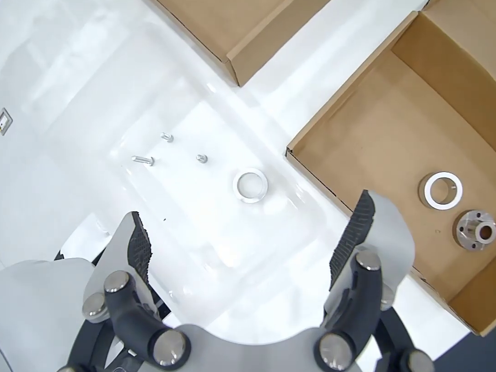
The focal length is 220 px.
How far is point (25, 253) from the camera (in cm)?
102.3
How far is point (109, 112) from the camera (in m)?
0.342
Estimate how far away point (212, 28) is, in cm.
31.2
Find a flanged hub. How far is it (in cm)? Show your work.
Position in the image: (476, 230)
Endpoints: (461, 216), (488, 244)
Apparent span = sqrt((488 - 461)^2 + (244 - 216)^2) = 39 px
Actual span: about 4.8 cm
Depth = focal length * actual span / apparent span = 220 * 4.8 / 39 = 27.1 cm
